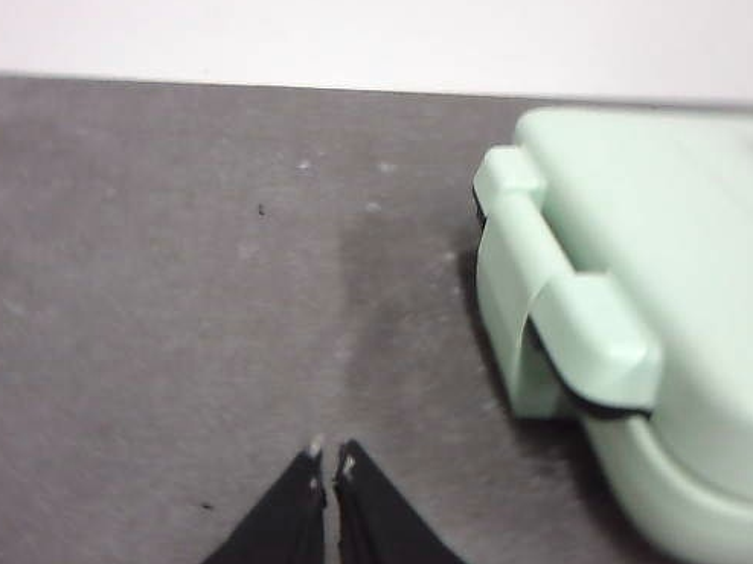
What translation, sideways and vertical only, points the jaws at the lid?
Right: 0.138 metres / up: 0.006 metres
Forward distance along the tool axis, fingertips to the lid?
Approximately 0.173 metres
